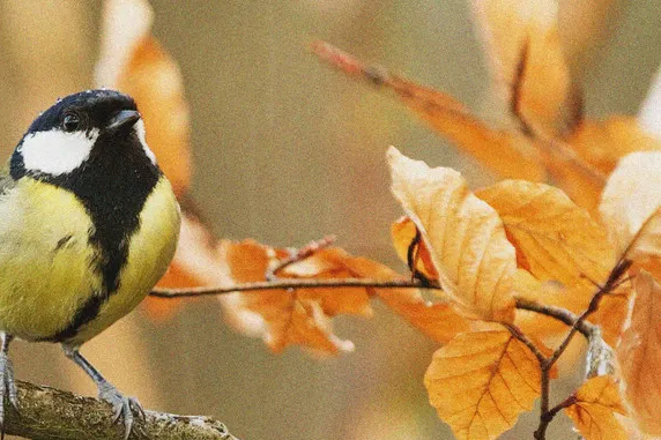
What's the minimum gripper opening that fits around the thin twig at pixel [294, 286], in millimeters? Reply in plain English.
The thin twig at pixel [294, 286] has a width of 2 millimeters.

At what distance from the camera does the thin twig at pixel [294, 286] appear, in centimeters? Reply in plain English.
In this image, the depth of the thin twig at pixel [294, 286] is roughly 35.4 centimeters.

